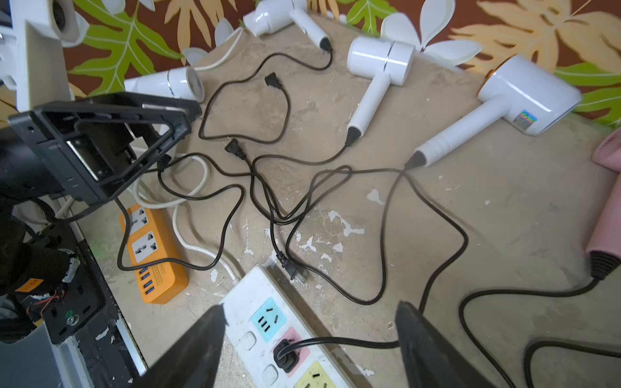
From the camera's view, to catch the orange power strip located at <162, 280> before it topples sideways into the white power strip located at <264, 319>, put the support on its left or right side?
right
If a person described the orange power strip located at <162, 280> as being to the left of the white power strip located at <264, 319> here, did they get it right?
yes
Does reaching the white power strip located at <264, 319> with the camera take a longer move than reaching the black plug located at <231, 147>?
no
